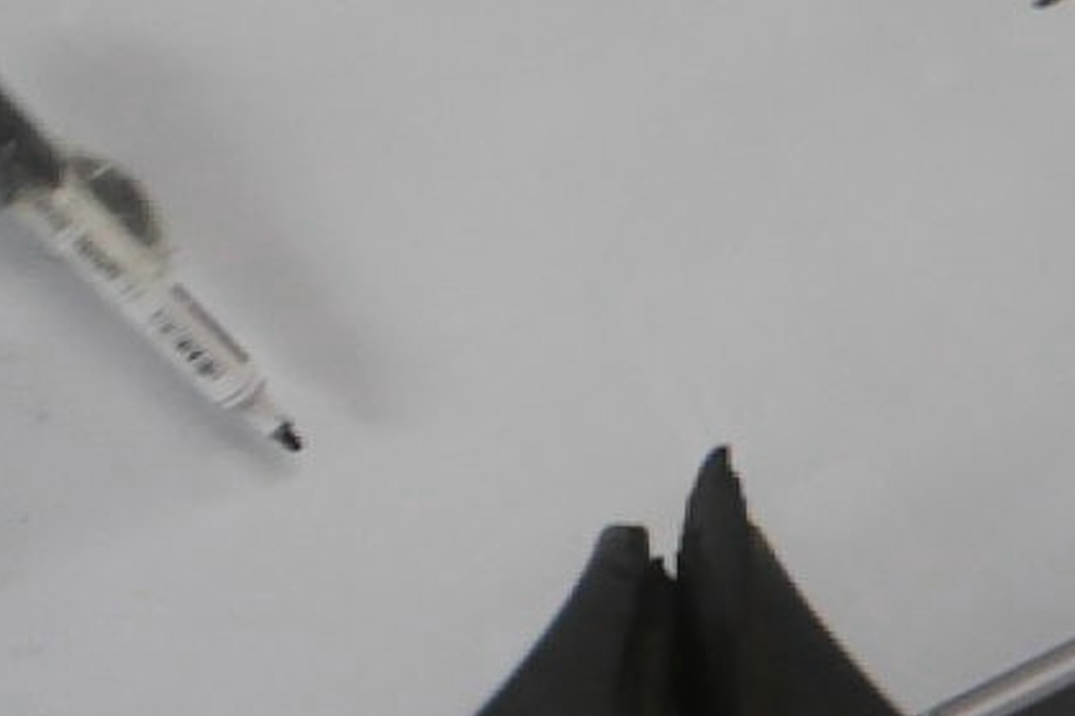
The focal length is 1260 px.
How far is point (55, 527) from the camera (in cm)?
34.9
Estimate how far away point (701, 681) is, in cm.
10.2
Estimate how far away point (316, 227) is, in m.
0.36
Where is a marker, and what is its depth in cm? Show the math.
Location: (78, 204)
Edges: (77, 271), (145, 197)
Span in the image = √((145 - 77)² + (271 - 197)²) = 100 px
True span ≈ 2.6 cm
Depth = focal length × true span / span in the image = 1260 × 2.6 / 100 = 32.8 cm
